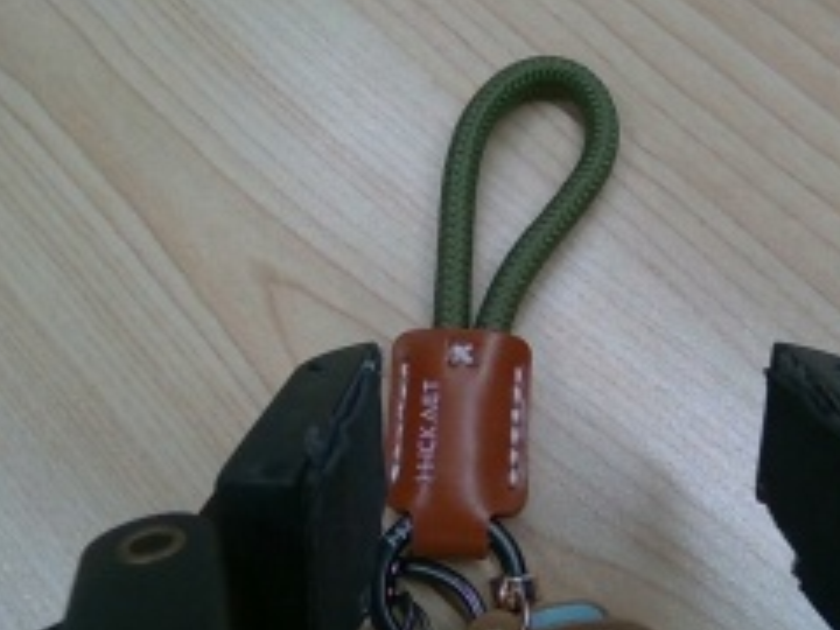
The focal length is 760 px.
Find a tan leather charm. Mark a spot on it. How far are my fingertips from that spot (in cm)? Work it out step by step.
Where the fingertips would meet: pixel (569, 400), depth: about 11.2 cm
Tan leather charm: pixel (463, 369), depth: about 13.6 cm
Ahead = object depth - fingertip depth = 13.6 - 11.2 = 2.4 cm
Right of the fingertips: about -1.7 cm
Down from the fingertips: about -0.4 cm
Total distance = sqrt(ahead^2 + right^2 + down^2) = sqrt(2.4^2 + (-1.7)^2 + (-0.4)^2) = 3.0 cm
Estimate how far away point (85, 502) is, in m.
0.14
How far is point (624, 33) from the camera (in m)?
0.17
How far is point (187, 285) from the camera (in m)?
0.15
